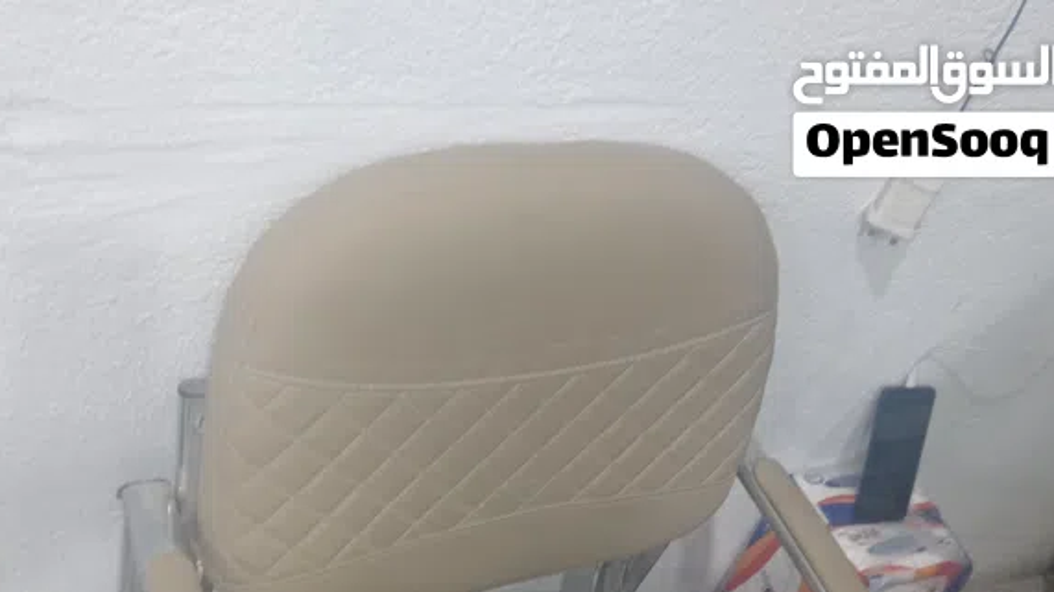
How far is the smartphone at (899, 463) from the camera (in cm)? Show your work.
Opposite edges: (907, 386), (878, 523)
True size parallel to the image plane ≈ 15.5 cm
Apparent size = √((907 - 878)² + (523 - 386)²) = 140 px
Focal length ≈ 1230 px
Depth = focal length × true size / apparent size = 1230 × 15.5 / 140 = 136.2 cm
